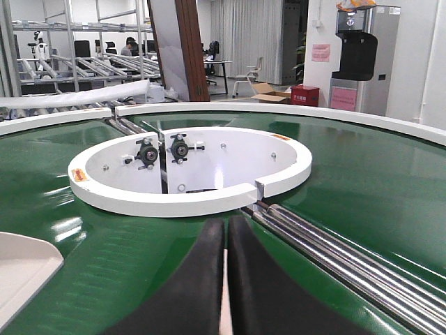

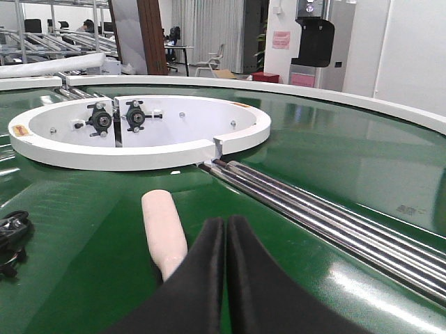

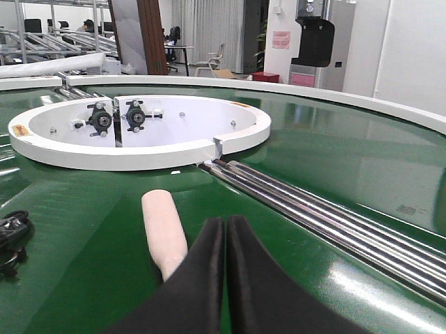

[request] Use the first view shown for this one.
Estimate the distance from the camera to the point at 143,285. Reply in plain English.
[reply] Maybe 49.6 cm.
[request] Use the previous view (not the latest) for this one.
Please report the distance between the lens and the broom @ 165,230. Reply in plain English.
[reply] That's 35.9 cm.
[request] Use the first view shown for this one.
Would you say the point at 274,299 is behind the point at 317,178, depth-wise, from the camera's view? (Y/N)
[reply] N.
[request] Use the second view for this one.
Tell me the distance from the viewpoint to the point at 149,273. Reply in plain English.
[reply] That's 38.0 cm.
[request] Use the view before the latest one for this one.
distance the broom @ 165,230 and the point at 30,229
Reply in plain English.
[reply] Roughly 21.1 cm.
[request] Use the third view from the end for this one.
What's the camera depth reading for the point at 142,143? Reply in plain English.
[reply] It's about 111.2 cm away.
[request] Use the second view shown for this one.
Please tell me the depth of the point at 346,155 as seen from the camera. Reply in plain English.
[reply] Somewhere near 79.1 cm.
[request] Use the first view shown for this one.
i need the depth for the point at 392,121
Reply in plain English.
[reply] It's roughly 133.0 cm from the lens.
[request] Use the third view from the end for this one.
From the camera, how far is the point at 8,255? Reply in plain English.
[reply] 54.4 cm or so.
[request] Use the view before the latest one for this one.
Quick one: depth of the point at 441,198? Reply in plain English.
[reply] I'd estimate 59.5 cm.
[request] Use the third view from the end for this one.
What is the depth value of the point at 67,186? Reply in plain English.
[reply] Looks like 83.2 cm.
